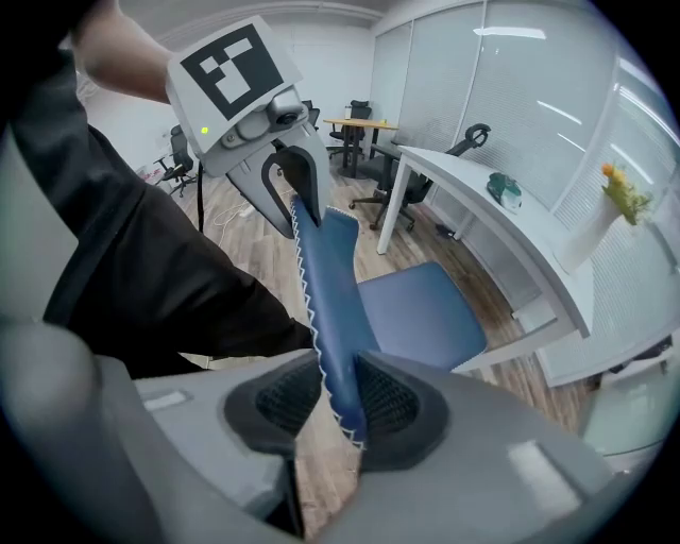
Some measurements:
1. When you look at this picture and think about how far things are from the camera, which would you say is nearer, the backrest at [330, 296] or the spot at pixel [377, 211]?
the backrest at [330, 296]
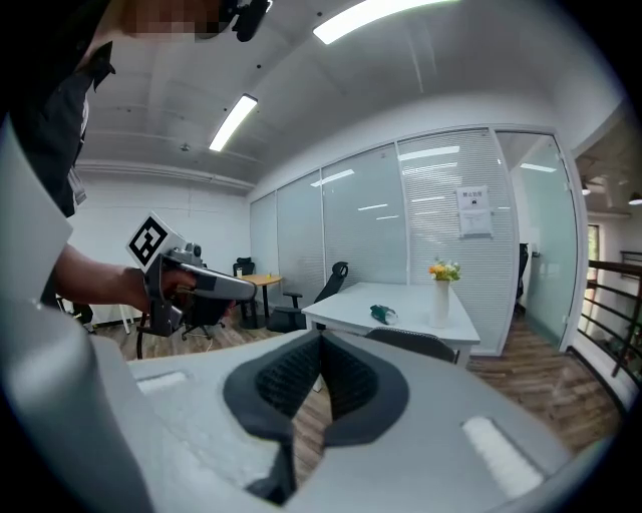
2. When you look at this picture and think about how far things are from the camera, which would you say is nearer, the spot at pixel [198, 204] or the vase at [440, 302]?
the vase at [440, 302]
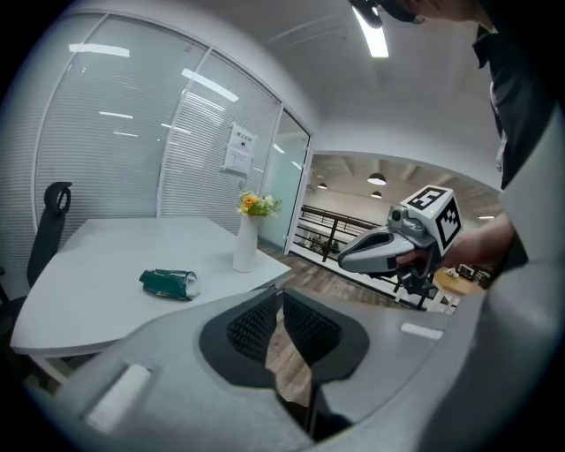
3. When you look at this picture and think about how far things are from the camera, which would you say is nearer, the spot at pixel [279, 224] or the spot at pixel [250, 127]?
the spot at pixel [250, 127]
